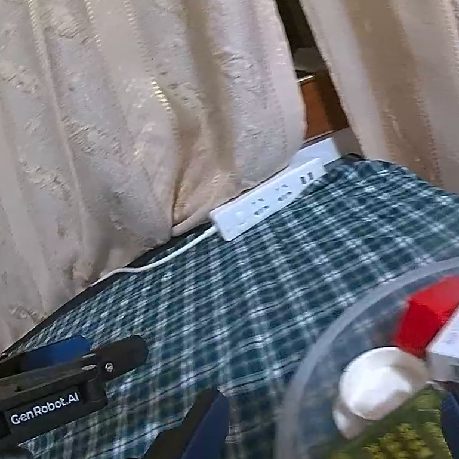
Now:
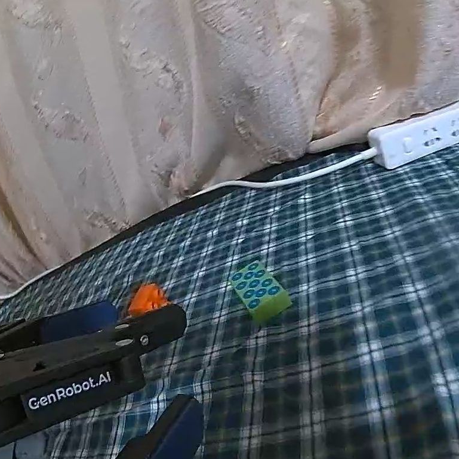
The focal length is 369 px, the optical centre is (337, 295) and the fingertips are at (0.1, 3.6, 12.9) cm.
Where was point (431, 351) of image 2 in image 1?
[221, 372]
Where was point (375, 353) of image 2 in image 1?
[190, 380]
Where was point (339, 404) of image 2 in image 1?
[167, 415]
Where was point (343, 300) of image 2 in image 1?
[178, 348]
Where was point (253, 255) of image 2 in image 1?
[128, 327]
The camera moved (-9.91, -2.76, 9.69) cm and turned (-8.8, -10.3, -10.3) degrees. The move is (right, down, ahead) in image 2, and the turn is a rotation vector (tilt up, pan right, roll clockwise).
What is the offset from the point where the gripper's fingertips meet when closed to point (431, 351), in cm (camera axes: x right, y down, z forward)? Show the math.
Match in image 1: (221, 372)
Lens distortion: too large to triangulate
Estimated depth ≈ 20.4 cm
Right of the camera ≈ 5.4 cm
Down from the camera ≈ 3.2 cm
Offset = (right, down, depth) − fingertips = (5.4, 3.2, 20.4) − (0.1, 3.6, 12.9) = (5.3, -0.4, 7.5) cm
Between the fingers? no
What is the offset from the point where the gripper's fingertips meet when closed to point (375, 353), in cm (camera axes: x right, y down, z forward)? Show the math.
Match in image 1: (190, 380)
Lens distortion: too large to triangulate
Estimated depth ≈ 21.5 cm
Right of the camera = (x − centre x) × depth / focal length = (375 − 337) × 21.5 / 369 = 2.2 cm
Down from the camera = (y − centre y) × depth / focal length = (353 − 295) × 21.5 / 369 = 3.4 cm
Offset = (right, down, depth) − fingertips = (2.2, 3.4, 21.5) − (0.1, 3.6, 12.9) = (2.1, -0.2, 8.6) cm
Between the fingers? no
